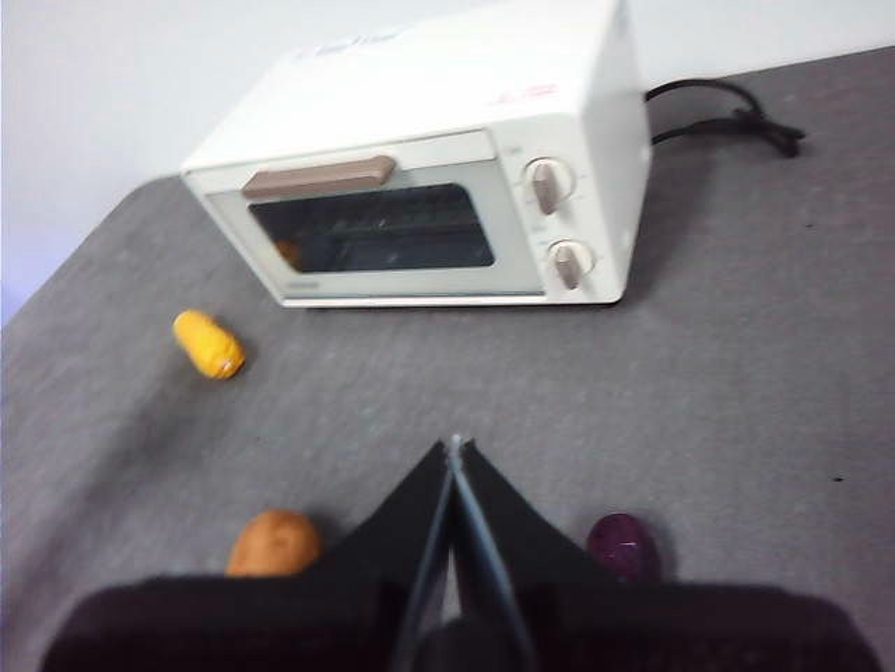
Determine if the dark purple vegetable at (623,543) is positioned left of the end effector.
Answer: No.
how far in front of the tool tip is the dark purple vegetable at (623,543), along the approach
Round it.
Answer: The dark purple vegetable at (623,543) is 18 centimeters ahead.
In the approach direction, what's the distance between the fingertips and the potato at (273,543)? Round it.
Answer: About 24 centimeters.
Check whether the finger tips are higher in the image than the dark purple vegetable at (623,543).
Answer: Yes.
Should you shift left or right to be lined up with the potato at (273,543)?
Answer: Left!
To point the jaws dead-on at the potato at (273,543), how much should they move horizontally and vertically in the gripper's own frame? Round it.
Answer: The in-plane displacement from the gripper axis to the potato at (273,543) amounts to 13 centimeters to the left and 22 centimeters down.
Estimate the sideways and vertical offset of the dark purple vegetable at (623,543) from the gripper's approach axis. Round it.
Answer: The sideways and vertical offset from the gripper's axis to the dark purple vegetable at (623,543) is 10 centimeters to the right and 18 centimeters down.
